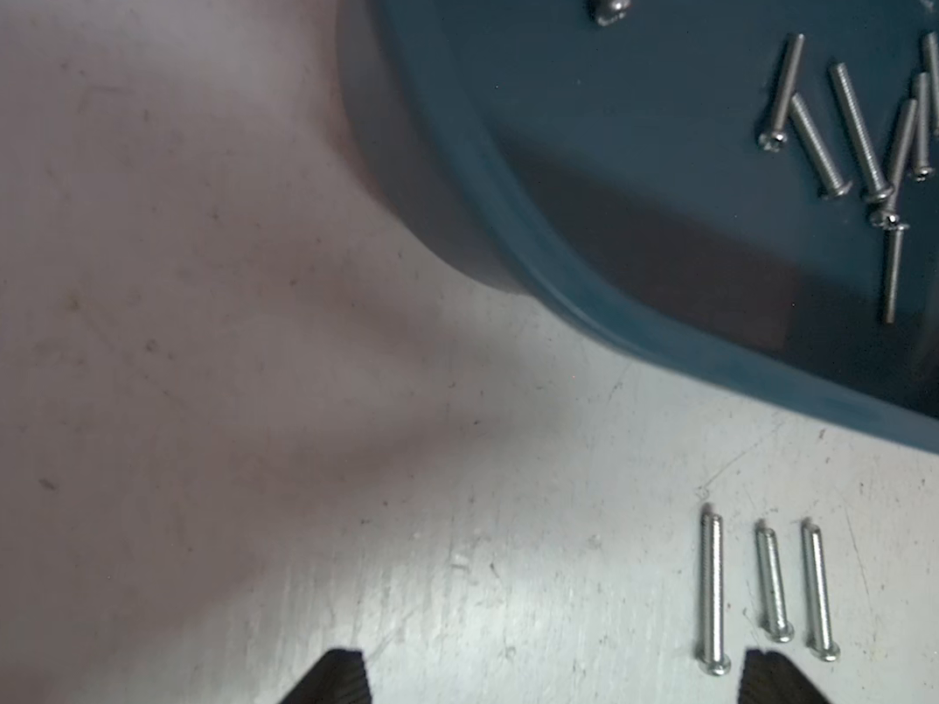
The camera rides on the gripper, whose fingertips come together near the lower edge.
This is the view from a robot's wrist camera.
Query: Give the straight-line distance between the screw at (777, 626) and the tool tip.
Result: 11.6 cm.
